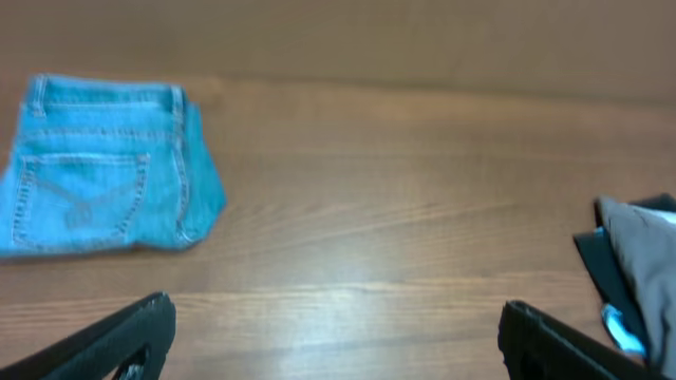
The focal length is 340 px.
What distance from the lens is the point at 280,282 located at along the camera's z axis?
0.447 m

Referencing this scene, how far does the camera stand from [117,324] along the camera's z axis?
0.237 feet

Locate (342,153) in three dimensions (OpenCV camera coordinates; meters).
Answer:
(0.006, -0.062, 0.567)

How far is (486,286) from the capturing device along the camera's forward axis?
1.631ft

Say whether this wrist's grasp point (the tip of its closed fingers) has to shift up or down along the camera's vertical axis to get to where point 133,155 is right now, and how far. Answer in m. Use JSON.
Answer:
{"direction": "up", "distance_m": 0.079}

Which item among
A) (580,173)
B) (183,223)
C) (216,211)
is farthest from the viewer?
(580,173)

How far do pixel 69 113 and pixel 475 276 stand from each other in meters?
0.596

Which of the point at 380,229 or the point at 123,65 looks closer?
the point at 380,229

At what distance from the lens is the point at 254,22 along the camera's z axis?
51.9 centimetres

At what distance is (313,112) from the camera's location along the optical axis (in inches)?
23.58

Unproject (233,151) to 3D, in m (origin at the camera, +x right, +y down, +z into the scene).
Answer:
(-0.163, -0.061, 0.531)

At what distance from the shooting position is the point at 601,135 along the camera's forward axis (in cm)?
71.3

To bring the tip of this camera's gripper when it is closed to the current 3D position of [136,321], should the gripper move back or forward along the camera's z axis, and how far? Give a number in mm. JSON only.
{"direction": "back", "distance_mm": 17}

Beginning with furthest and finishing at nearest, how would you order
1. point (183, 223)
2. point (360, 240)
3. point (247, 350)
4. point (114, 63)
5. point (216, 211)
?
point (114, 63) → point (360, 240) → point (216, 211) → point (183, 223) → point (247, 350)

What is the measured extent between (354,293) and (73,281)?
1.118 ft

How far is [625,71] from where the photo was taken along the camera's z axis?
2.331ft

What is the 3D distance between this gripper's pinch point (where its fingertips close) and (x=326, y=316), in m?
0.364

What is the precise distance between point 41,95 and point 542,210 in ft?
2.476

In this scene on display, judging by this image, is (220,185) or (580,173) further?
(580,173)

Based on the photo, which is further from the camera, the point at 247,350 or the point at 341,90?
the point at 341,90

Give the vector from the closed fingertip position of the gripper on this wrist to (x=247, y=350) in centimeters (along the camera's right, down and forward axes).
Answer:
(-10.6, 15.4, 30.6)

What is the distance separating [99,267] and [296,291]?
24.1 cm

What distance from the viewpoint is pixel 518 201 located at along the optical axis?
0.585 m

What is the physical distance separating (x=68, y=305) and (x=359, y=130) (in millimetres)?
469

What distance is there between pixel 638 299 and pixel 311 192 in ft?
1.650

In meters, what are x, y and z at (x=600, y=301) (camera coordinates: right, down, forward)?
(0.400, 0.169, 0.519)

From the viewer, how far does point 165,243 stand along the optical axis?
407 millimetres
